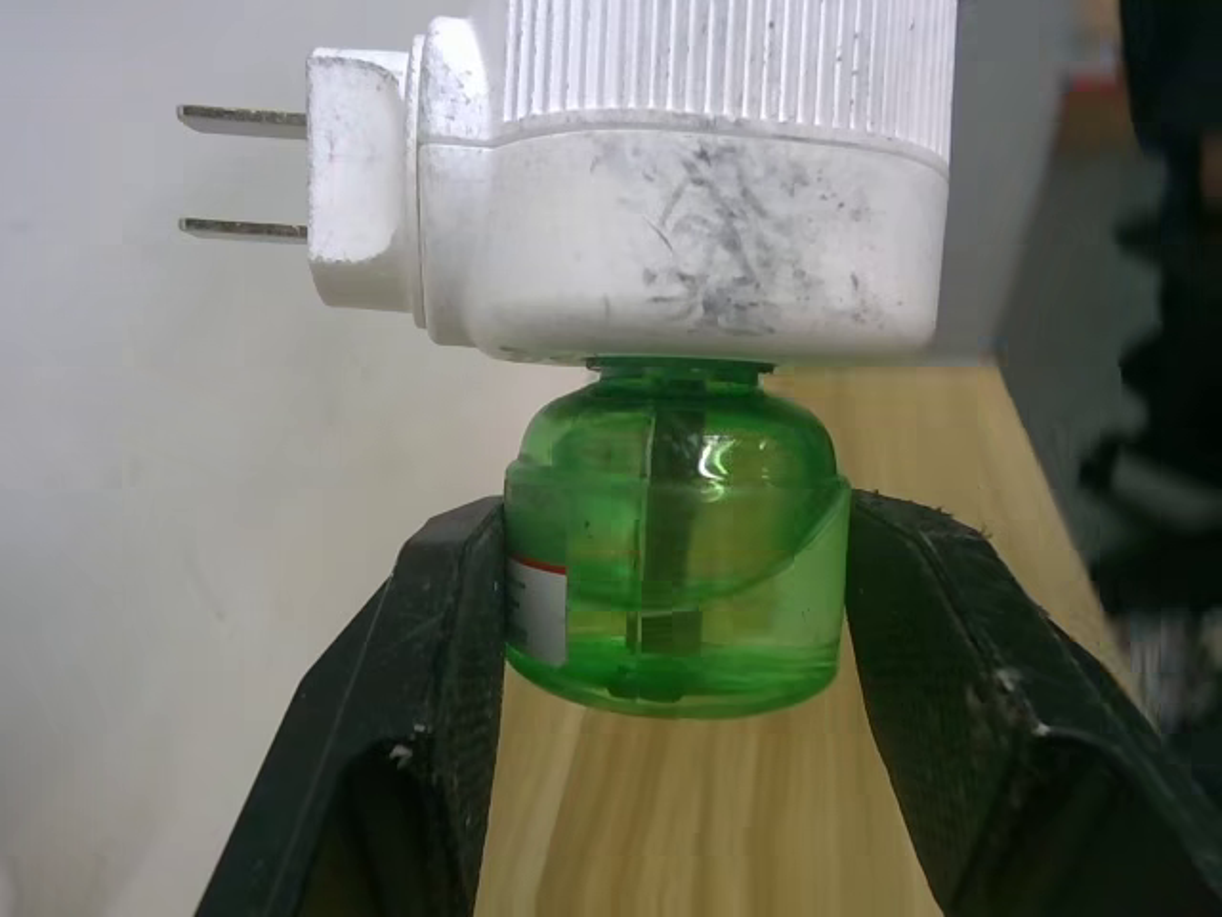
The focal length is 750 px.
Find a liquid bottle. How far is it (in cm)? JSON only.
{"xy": [673, 545], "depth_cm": 7.9}
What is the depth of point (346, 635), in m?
0.07
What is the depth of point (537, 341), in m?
0.07
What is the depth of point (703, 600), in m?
0.08
